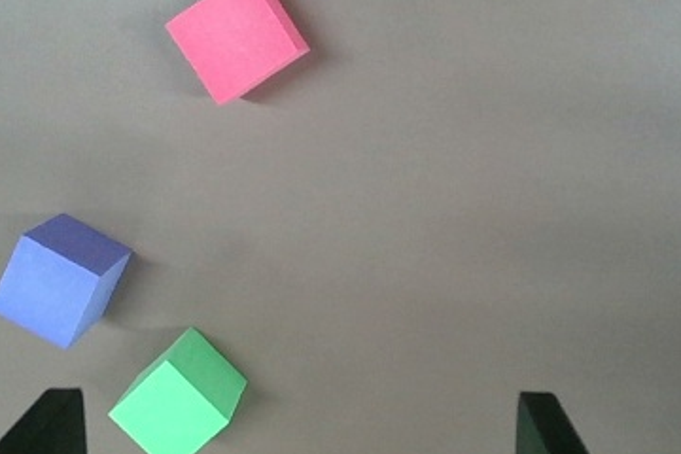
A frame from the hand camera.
Does nudging the purple block at (59,282) toward the left edge of the picture mean closing in on the green block at (174,401) sideways? No
Taking horizontal pixel position as a number rising toward the right, does the purple block at (59,282) score lower than the green block at (174,401)? Yes
If the photo is rotated 90 degrees clockwise, which ends up farther right: the green block at (174,401) or the purple block at (59,282)? The purple block
